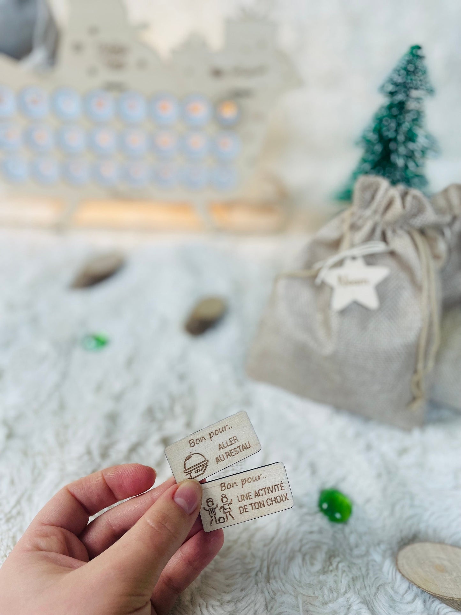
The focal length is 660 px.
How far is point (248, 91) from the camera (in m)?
0.55
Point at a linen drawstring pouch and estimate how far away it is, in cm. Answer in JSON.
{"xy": [360, 309], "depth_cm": 42.6}
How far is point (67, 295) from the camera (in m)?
0.53
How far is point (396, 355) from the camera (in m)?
0.41
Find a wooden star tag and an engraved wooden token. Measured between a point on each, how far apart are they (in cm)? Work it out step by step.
Wooden star tag: at (355, 283), depth: about 42.6 cm
Engraved wooden token: at (212, 448), depth: about 32.8 cm
Offset in the image plane: about 12.4 cm
Depth offset = 42.6 - 32.8 = 9.8 cm
Total distance = sqrt(offset in the image plane^2 + depth offset^2) = sqrt(12.4^2 + 9.8^2) = 15.8 cm
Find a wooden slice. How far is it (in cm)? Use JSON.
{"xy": [98, 269], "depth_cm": 55.3}
